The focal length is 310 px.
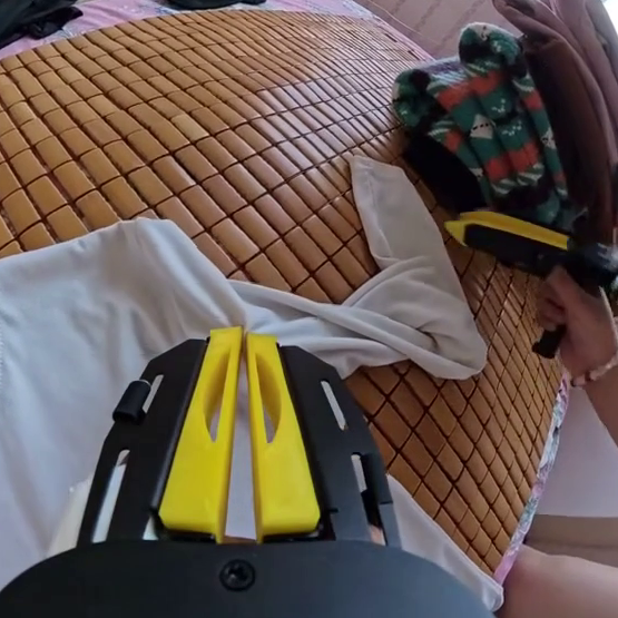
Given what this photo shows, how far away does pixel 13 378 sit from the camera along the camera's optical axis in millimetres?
143

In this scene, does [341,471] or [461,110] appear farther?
[461,110]

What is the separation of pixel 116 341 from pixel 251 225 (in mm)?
156

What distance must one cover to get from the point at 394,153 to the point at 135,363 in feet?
1.488

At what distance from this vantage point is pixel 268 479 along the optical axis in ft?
0.216

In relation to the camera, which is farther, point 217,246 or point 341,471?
point 217,246

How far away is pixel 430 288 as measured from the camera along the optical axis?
1.112 feet

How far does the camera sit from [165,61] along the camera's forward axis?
0.312m

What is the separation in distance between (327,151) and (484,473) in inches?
17.11

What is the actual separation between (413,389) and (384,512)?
25.8cm

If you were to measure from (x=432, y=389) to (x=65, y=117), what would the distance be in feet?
1.570

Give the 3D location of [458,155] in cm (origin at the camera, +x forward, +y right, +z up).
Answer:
(39.3, 21.5, 21.3)

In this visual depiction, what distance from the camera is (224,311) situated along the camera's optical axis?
0.223m

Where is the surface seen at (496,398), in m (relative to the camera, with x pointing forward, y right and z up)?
(0.369, 0.250, -0.110)

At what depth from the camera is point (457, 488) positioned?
0.295m

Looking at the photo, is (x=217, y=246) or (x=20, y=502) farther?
(x=217, y=246)

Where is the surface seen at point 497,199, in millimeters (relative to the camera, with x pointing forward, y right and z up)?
(406, 278, 157)

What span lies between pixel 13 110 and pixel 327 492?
0.428 meters

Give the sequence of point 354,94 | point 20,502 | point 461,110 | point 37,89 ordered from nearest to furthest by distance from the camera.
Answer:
1. point 20,502
2. point 37,89
3. point 461,110
4. point 354,94

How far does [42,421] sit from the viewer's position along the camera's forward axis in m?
0.147

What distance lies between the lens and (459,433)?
0.317 meters

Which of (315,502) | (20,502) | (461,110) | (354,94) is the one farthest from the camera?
(354,94)

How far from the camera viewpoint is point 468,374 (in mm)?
337
